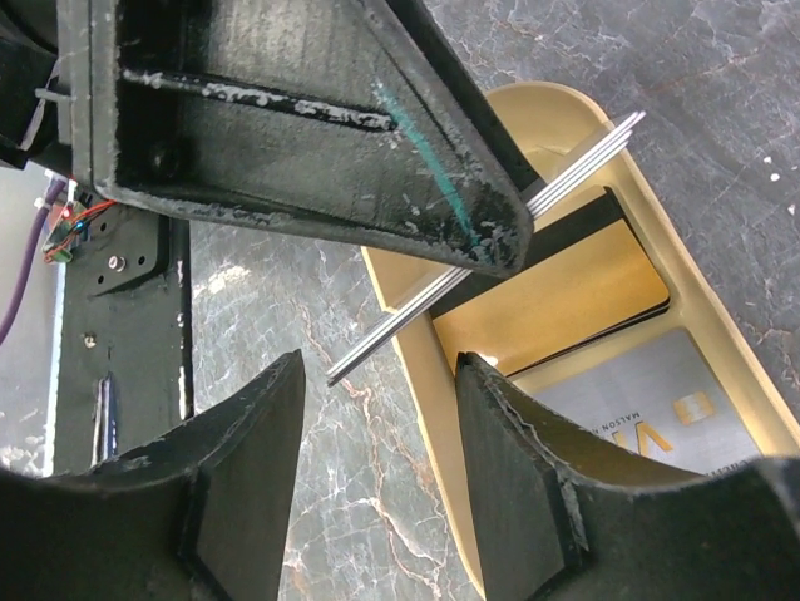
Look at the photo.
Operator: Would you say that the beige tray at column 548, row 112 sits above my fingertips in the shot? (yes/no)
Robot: Yes.
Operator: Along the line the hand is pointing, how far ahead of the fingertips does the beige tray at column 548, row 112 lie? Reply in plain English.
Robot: The fingertips would draw level with the beige tray at column 548, row 112 after a forward move of 108 mm.
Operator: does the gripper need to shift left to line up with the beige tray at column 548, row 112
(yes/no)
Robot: No
